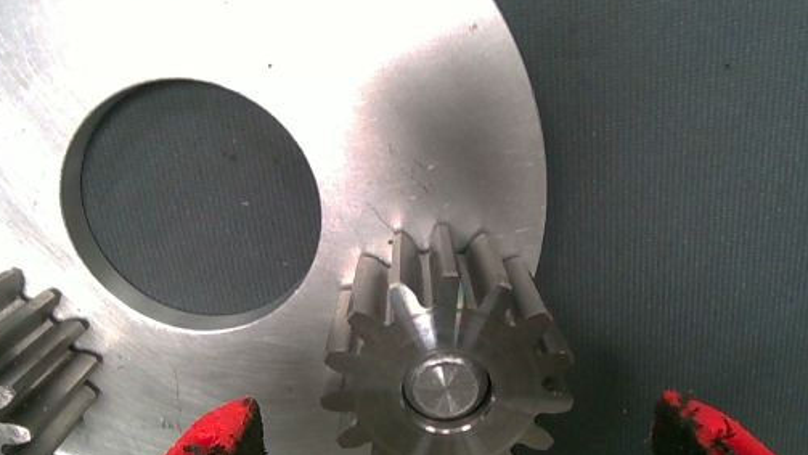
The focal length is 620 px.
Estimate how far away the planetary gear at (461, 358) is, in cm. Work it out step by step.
Actual span ~ 3.9 cm
Endpoints: (326, 358), (571, 358)
Span in pixels = 571 - 326 = 245 px
Depth = focal length * actual span / span in pixels = 620 * 3.9 / 245 = 9.9 cm
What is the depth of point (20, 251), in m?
0.120
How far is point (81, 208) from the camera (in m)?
0.122
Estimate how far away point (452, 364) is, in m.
0.098
